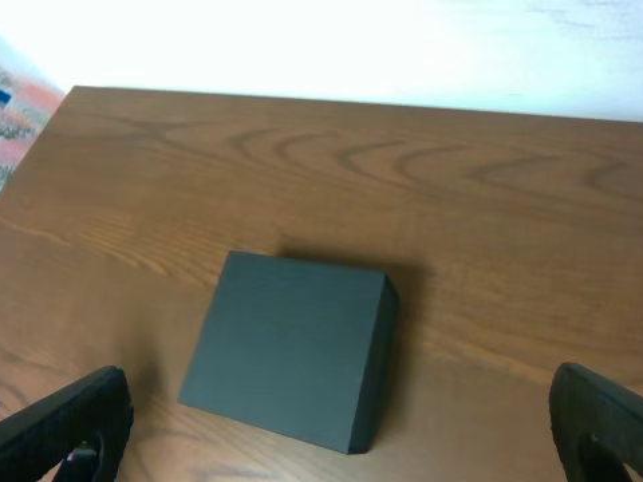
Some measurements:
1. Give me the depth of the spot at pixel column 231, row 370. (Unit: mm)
478 mm
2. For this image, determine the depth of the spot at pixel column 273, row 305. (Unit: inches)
19.4 in
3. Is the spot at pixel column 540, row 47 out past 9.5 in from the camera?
Yes
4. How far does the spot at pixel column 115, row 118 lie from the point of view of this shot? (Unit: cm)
89.3 cm
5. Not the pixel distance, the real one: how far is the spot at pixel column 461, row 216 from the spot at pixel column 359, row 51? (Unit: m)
0.280 m
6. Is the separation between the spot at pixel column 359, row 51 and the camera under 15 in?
No
